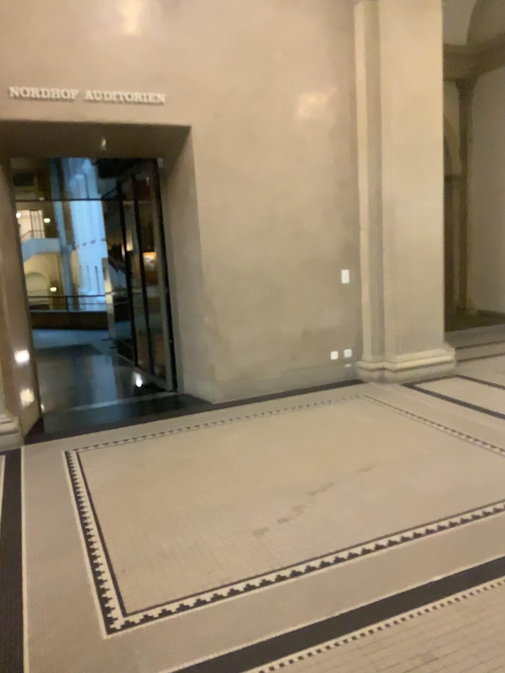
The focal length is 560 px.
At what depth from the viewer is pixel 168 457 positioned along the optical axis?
4203mm

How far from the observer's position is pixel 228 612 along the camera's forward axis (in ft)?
7.79

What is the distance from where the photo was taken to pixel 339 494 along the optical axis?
3.42 m

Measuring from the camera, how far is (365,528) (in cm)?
300

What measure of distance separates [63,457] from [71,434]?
2.19 feet

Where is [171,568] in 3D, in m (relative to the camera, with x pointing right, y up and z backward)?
(-0.39, -1.17, -2.72)

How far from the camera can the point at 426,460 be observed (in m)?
3.83

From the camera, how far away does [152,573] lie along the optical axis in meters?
2.68

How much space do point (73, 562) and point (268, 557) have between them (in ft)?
3.23

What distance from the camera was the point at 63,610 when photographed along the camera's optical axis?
2443 mm

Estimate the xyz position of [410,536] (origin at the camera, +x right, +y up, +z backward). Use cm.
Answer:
(83, -108, -290)

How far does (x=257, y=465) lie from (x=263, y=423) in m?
0.96

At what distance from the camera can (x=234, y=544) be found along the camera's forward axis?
292 centimetres

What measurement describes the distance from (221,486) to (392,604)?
4.97 ft

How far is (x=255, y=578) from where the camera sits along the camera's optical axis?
2605 mm

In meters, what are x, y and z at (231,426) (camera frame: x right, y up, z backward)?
(-0.18, -0.85, -4.89)
